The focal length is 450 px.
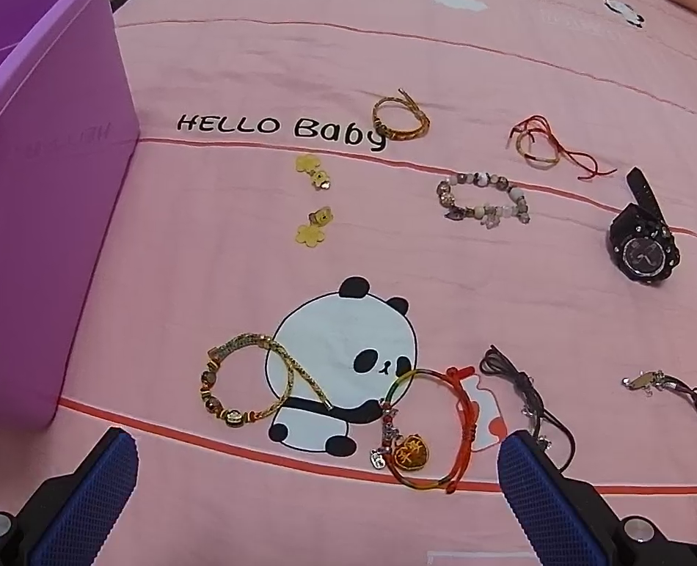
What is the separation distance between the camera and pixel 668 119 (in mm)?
457

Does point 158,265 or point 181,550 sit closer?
point 181,550

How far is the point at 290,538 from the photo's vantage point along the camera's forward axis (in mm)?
224

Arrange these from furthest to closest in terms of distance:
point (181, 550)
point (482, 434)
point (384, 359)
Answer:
point (384, 359) > point (482, 434) > point (181, 550)

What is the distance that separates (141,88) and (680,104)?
71.2 cm

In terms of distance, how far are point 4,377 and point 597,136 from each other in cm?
55.6

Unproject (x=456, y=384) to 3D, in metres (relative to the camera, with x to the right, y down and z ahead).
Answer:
(0.067, 0.062, 0.268)

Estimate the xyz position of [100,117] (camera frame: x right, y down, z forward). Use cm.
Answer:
(-18.8, -13.1, 29.3)

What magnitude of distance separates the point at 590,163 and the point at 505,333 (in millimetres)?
229

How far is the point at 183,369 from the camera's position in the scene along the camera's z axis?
272 mm

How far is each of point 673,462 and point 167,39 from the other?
26.90 inches

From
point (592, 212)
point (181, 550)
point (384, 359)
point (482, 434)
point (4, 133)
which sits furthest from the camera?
point (592, 212)

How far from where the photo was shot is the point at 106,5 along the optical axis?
0.257 metres

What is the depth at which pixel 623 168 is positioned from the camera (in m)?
0.395

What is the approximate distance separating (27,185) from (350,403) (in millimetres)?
232

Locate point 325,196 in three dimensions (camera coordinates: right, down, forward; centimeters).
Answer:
(-1.8, -6.8, 34.9)

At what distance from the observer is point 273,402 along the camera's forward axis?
0.265 metres

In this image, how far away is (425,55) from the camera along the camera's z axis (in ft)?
1.537

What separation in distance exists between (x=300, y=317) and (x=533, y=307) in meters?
0.165

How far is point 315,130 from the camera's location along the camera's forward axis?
388mm

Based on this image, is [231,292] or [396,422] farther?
[231,292]

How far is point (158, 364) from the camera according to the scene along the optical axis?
27.4cm
